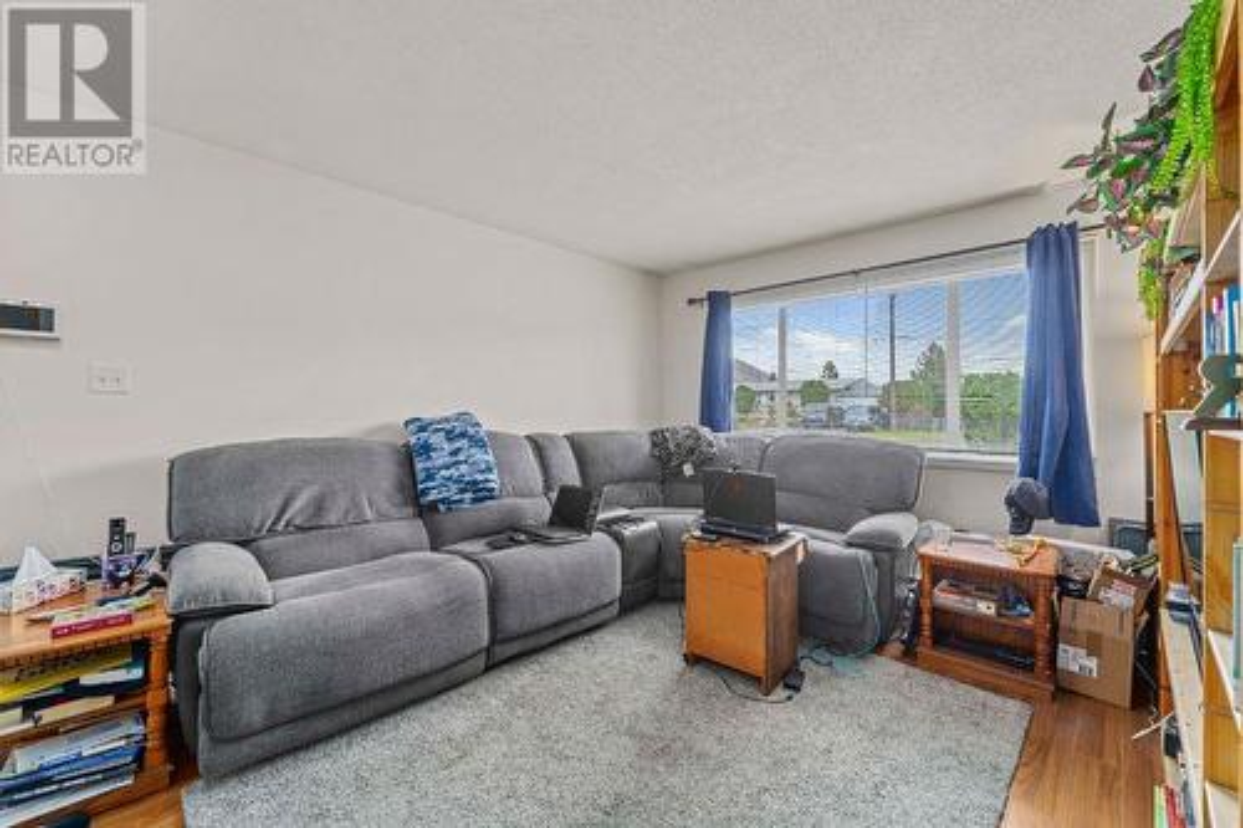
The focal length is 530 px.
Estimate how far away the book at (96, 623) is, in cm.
155.2
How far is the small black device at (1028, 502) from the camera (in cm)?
255.3
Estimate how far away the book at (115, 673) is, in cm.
159.7
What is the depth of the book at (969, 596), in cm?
232.2
